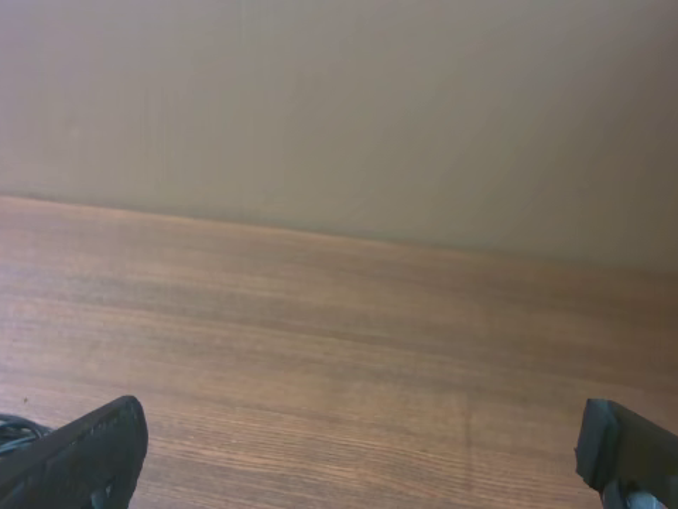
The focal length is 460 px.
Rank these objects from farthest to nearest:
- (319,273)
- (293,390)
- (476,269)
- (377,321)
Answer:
(476,269) > (319,273) > (377,321) > (293,390)

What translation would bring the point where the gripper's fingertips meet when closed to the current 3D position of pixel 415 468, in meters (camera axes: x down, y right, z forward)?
(0.107, 0.045, 0.205)

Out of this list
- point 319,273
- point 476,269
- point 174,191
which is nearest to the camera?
point 319,273

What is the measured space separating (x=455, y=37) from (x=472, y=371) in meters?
0.377

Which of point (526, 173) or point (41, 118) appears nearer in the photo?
point (526, 173)

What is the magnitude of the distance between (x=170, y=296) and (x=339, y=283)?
176 mm

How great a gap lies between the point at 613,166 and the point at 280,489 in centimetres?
53.6

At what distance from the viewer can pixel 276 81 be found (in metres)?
0.575

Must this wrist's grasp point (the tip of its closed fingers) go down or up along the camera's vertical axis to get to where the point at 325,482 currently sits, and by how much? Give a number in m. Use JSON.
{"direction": "down", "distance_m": 0.108}

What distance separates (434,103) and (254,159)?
246 millimetres

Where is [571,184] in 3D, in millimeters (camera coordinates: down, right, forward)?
(-91, 302, 573)

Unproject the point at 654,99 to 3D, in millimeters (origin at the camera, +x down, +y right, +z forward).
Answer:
(-184, 375, 515)

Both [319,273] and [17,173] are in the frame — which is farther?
[17,173]

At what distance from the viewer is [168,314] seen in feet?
1.457

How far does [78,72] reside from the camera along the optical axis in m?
0.608

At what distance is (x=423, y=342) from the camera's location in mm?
425

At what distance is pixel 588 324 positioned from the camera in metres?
0.468

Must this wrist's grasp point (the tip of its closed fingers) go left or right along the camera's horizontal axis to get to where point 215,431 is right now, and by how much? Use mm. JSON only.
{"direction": "left", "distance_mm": 91}

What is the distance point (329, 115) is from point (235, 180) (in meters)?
0.162

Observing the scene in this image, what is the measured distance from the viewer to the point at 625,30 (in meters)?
0.490

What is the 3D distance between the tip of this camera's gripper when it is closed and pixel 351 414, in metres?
0.259

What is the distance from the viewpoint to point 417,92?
1.819ft

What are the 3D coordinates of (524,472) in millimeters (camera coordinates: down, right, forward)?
(147, 125, 299)

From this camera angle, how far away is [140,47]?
0.582 metres

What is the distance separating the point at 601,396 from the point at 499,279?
0.203 m

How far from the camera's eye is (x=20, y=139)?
0.661m

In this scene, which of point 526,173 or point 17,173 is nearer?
point 526,173
